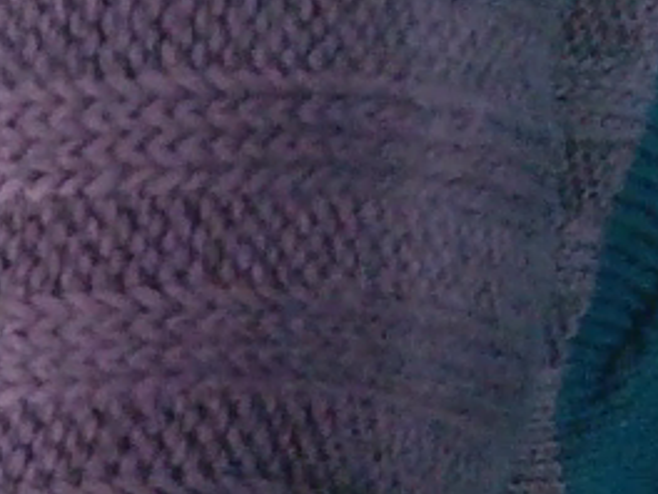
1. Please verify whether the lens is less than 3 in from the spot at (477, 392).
yep
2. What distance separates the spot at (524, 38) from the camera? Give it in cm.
6.6
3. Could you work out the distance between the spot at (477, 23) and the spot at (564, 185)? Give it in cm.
2.4
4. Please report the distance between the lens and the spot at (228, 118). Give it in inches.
2.1
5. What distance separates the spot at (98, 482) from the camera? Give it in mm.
52
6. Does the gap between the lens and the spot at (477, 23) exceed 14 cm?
nope
